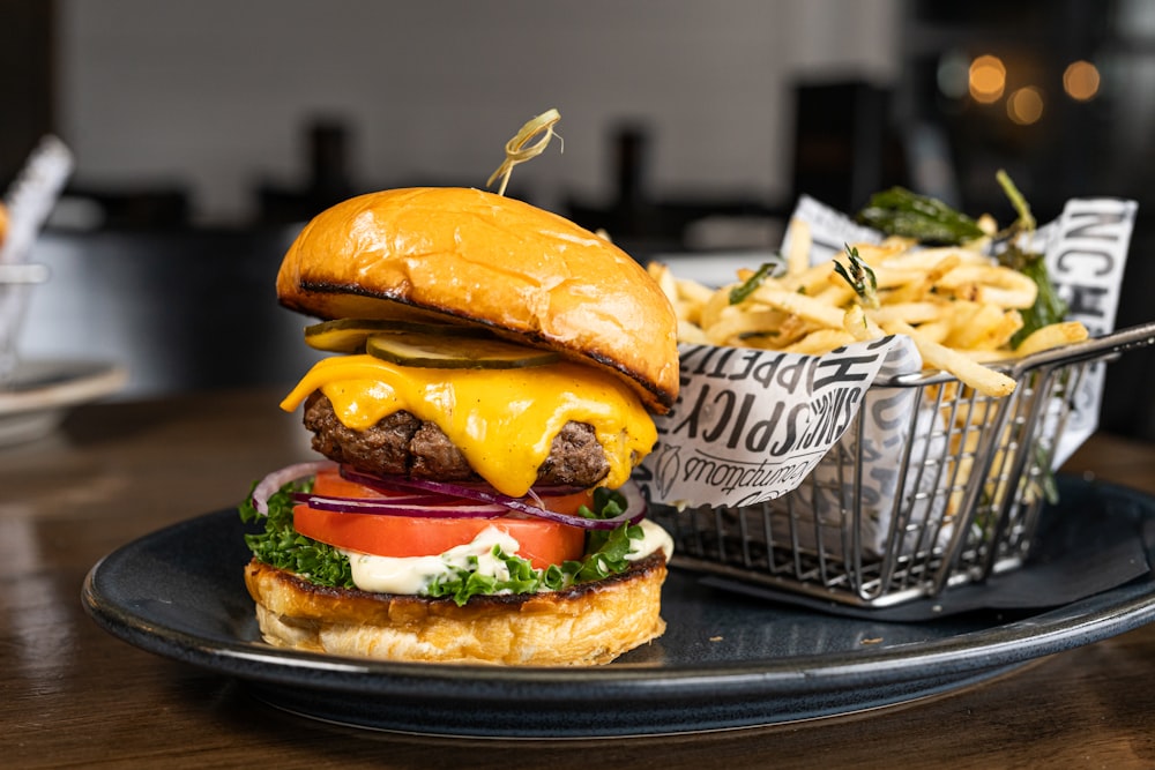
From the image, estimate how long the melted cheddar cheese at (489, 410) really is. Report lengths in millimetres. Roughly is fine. About 96mm.
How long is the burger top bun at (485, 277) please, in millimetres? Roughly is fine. I'd guess 102mm.
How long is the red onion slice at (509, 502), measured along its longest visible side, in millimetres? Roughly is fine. About 83mm.
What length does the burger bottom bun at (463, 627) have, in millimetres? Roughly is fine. I make the burger bottom bun at (463, 627) about 108mm.
